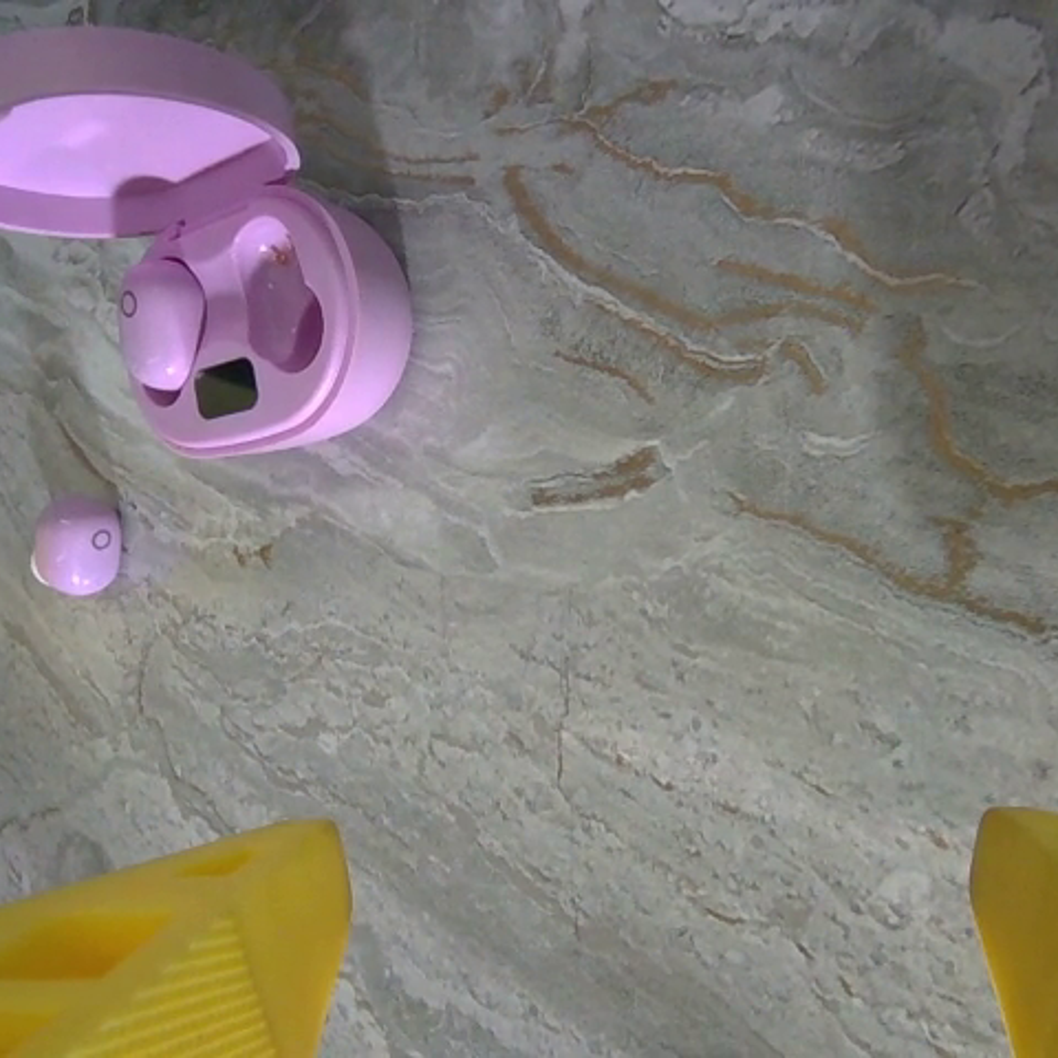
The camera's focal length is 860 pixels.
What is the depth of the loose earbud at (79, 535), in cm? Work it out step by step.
True size ≈ 2.1 cm
Opposite edges: (70, 593), (86, 498)
Size in the image = √((86 − 70)² + (593 − 498)²) = 96 px
Distance = focal length × true size ÷ size in the image = 860 × 2.1 ÷ 96 = 18.8 cm
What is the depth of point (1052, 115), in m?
0.10
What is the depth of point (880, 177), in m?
0.11
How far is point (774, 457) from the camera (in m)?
0.12
